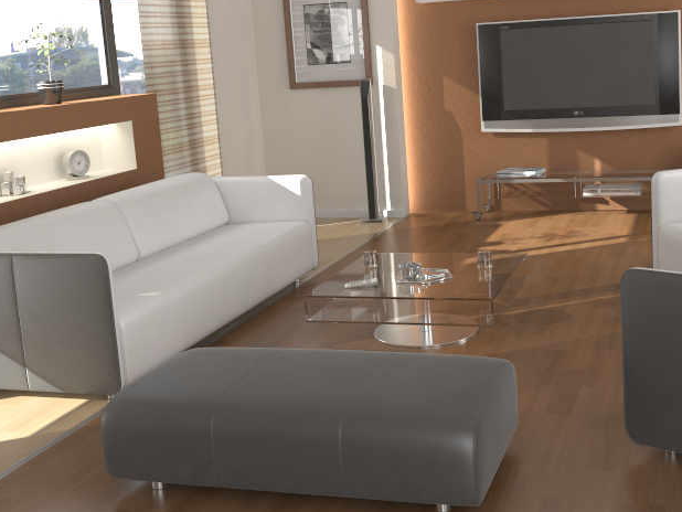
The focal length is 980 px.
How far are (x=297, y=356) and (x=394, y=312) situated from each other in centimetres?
116

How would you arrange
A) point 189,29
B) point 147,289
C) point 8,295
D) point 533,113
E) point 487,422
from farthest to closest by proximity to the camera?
1. point 533,113
2. point 189,29
3. point 147,289
4. point 8,295
5. point 487,422

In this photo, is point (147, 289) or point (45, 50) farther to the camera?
point (45, 50)

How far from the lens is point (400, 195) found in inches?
320

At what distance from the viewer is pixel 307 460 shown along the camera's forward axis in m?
3.08

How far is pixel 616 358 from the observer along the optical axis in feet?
14.1

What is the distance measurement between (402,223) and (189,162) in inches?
69.7

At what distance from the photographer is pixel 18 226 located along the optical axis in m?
4.68

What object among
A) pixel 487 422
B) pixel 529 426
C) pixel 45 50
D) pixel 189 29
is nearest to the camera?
pixel 487 422

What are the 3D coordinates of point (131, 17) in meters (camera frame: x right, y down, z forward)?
(-1.48, -1.70, 7.01)

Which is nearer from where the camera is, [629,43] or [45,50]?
[45,50]

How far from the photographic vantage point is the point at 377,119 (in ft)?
26.4

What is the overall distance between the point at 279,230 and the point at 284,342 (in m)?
1.09

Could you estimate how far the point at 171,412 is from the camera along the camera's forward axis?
3245 millimetres

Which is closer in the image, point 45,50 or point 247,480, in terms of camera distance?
point 247,480

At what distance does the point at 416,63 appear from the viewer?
808 cm

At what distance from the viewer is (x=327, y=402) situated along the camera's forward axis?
3114mm

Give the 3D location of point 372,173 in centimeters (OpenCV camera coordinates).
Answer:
(26, -67, 793)

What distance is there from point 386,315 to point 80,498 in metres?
1.72

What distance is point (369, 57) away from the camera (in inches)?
312

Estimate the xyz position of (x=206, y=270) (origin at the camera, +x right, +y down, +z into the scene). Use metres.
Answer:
(-0.66, 0.07, 4.95)

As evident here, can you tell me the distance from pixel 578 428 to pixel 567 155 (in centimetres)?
458

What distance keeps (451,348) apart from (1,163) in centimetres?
281
